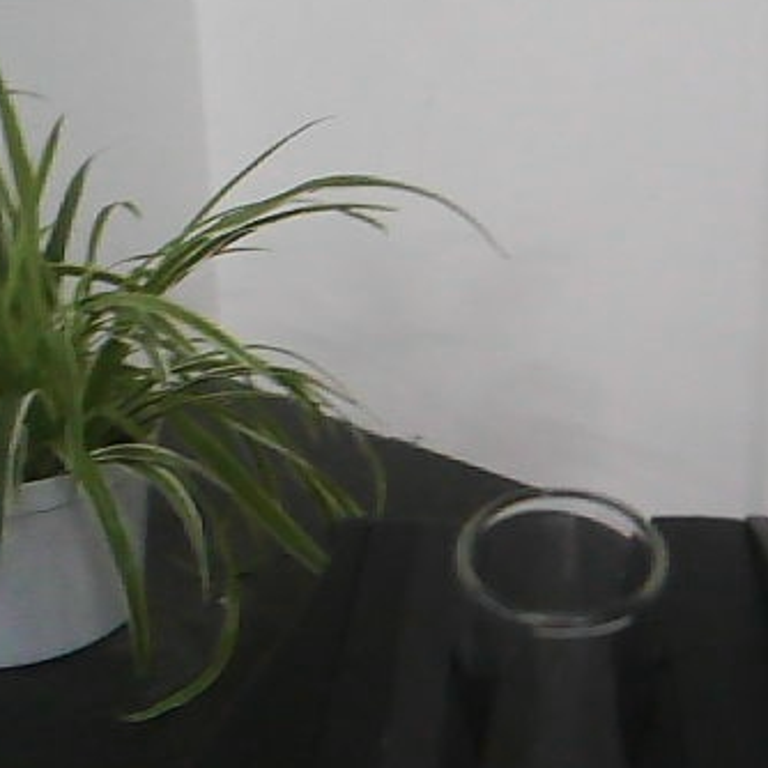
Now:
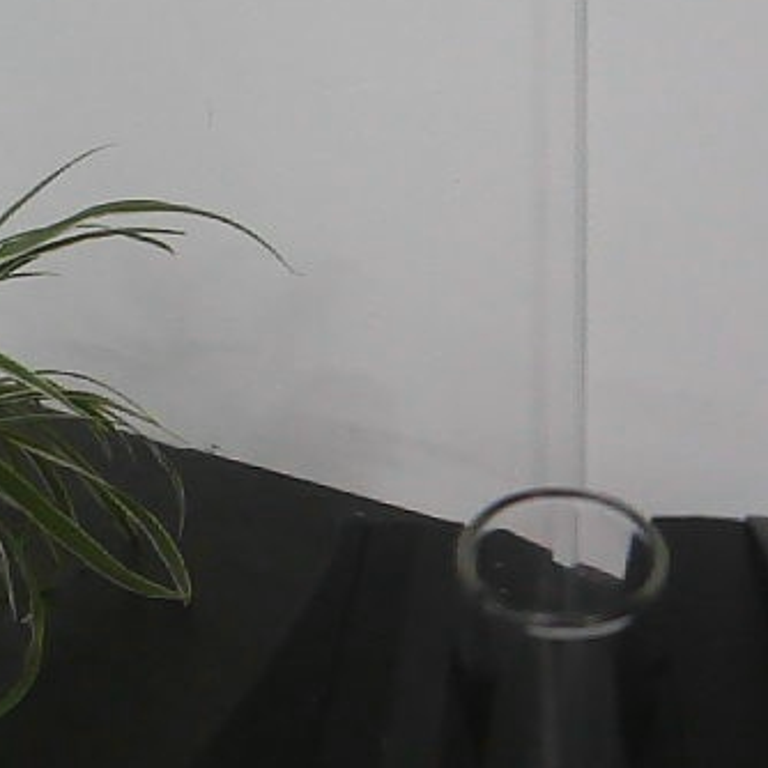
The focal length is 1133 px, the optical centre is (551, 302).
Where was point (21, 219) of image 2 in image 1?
[242, 192]
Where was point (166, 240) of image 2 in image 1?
[378, 217]
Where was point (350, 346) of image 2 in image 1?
[559, 336]
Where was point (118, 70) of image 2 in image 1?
[338, 45]
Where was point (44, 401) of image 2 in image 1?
[253, 377]
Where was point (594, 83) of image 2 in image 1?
out of view
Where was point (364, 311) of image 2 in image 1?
[575, 300]
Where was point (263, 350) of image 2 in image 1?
[469, 337]
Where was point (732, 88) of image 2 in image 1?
out of view
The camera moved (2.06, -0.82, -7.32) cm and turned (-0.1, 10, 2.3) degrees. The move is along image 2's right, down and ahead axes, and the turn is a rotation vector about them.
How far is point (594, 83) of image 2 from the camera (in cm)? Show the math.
Same point in image 1: out of view, so can't triangulate
Depth ≈ 81.9 cm
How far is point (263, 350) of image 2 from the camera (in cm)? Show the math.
Same point in image 1: (469, 337)
Lens distortion: small
With the camera's turn undone = (469, 337) rotated by (0.1, -10, -2.3) degrees = (267, 343)
Shift in y = 343 - 350 = -7 px, too small to triangulate
Depth ≈ 105.9 cm
